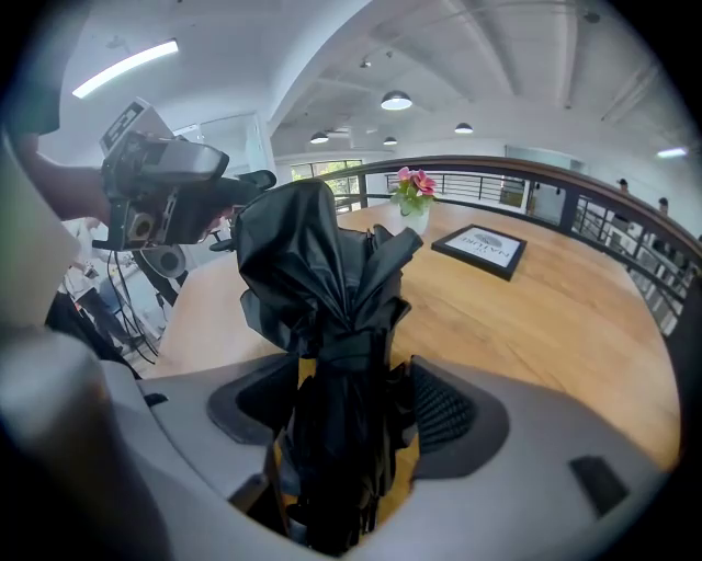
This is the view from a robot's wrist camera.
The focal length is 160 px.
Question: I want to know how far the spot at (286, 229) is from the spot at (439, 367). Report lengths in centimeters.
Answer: 12.5

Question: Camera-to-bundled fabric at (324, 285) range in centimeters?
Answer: 11.6

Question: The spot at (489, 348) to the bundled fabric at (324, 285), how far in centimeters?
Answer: 16.6

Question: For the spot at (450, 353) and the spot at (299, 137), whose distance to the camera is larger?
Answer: spot at (299, 137)

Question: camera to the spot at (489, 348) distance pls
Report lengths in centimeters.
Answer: 12.7

